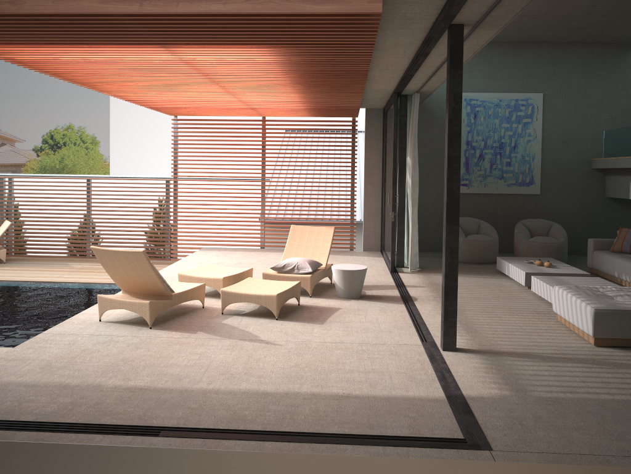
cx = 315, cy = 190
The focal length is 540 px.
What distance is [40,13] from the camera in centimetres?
405

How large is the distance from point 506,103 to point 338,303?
644cm

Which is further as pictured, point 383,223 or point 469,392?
point 383,223

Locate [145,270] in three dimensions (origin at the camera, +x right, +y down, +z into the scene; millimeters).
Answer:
(-1757, 811, 5617)

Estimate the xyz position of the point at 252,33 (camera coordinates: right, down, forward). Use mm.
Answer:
(-531, -1335, 4622)

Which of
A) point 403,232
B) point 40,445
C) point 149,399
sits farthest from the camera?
point 403,232

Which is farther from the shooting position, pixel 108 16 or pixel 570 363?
pixel 570 363

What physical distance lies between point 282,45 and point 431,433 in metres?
3.40

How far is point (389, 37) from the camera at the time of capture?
540cm

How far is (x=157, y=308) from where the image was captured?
5662mm

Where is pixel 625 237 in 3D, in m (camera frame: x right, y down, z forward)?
(4.91, 0.74, 8.61)

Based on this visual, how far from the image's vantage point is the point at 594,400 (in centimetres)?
391

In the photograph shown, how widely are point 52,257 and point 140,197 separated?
7280 mm

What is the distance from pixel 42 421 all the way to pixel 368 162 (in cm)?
857

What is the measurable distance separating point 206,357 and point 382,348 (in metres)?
1.62

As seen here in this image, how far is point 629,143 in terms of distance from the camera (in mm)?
10002

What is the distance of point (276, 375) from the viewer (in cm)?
436

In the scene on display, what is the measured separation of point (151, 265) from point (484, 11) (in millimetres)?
3942

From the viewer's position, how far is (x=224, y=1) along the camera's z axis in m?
3.95

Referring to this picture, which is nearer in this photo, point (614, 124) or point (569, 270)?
point (569, 270)

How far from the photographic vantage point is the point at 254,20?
4.17m

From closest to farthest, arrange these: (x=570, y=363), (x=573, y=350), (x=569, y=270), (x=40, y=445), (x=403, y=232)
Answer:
1. (x=40, y=445)
2. (x=570, y=363)
3. (x=573, y=350)
4. (x=569, y=270)
5. (x=403, y=232)

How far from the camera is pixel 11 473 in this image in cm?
127
